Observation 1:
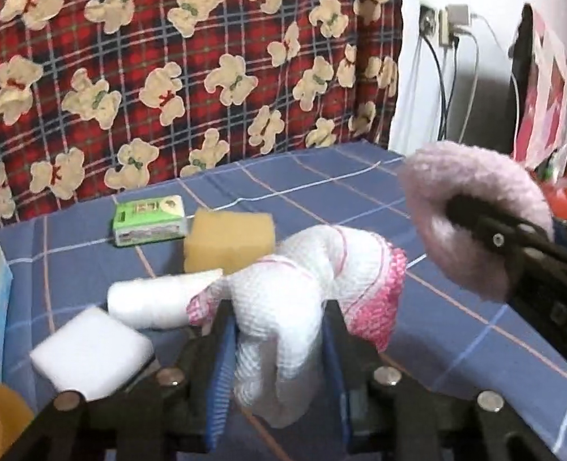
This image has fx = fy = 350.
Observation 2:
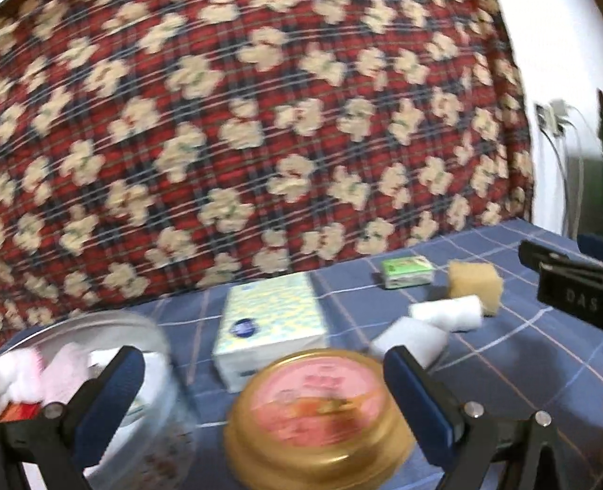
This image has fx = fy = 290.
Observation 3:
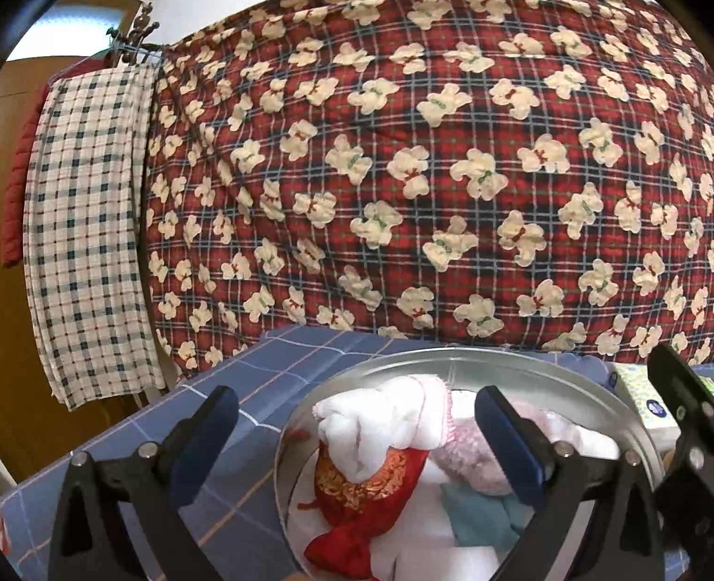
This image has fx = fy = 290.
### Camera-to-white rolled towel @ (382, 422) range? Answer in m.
0.148 metres

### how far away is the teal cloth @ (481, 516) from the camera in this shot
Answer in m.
0.121 metres

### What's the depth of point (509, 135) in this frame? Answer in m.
0.306 metres

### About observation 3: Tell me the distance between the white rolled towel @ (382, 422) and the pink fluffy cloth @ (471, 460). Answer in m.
0.070 metres

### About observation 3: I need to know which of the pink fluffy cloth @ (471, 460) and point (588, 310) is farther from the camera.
point (588, 310)

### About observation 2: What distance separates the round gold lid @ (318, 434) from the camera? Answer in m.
0.124 metres

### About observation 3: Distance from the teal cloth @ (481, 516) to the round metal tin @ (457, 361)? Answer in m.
0.170 metres

